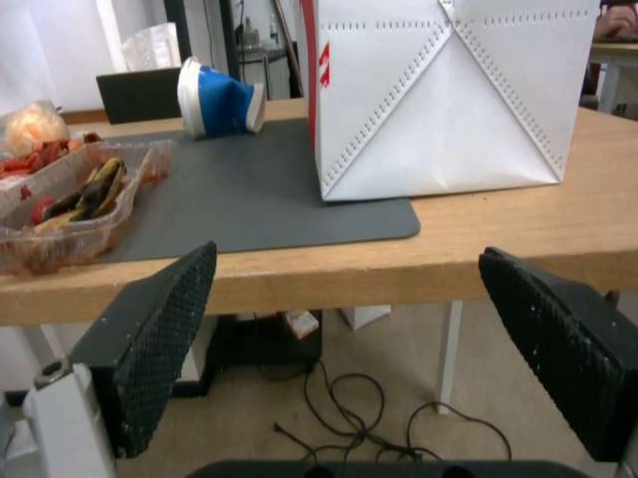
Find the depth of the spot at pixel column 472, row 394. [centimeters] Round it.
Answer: 105 cm
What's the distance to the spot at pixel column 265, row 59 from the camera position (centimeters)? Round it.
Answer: 177 cm
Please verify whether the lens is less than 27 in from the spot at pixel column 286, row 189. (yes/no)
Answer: Yes
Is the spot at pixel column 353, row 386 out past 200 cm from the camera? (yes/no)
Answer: No
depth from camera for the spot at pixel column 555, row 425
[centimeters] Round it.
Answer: 96 cm
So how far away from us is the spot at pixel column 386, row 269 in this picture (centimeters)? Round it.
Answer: 17 cm
